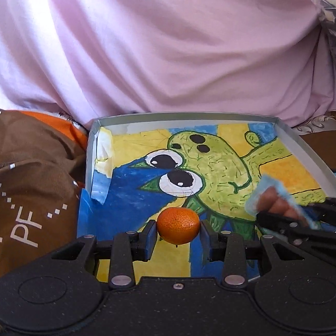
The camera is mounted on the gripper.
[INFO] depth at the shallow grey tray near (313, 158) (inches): 11
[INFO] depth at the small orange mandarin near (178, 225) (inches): 5
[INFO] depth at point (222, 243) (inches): 4
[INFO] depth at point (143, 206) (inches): 8
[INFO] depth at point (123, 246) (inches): 3
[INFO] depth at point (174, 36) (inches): 10
